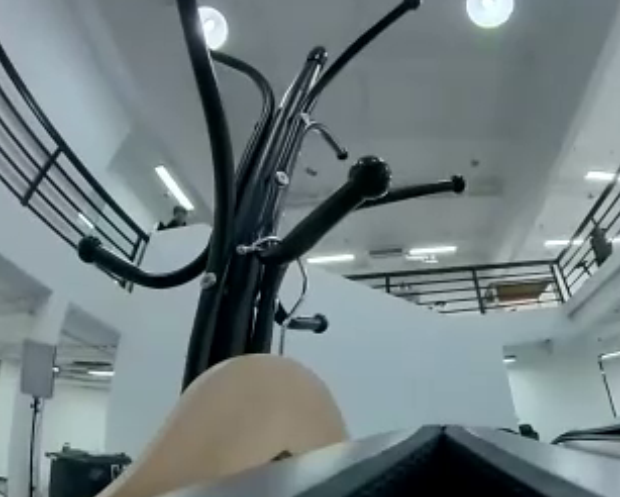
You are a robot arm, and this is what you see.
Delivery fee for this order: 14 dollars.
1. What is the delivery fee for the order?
14 dollars
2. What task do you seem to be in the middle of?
It isn't clear, but I may be working near the stand with curved arms and hooks.
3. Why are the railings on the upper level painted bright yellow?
They aren't yellow; they're black.
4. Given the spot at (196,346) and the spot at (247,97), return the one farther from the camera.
spot at (247,97)
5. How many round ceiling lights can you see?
I can see two round ceiling lights.
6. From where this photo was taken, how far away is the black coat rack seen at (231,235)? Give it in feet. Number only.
0.8
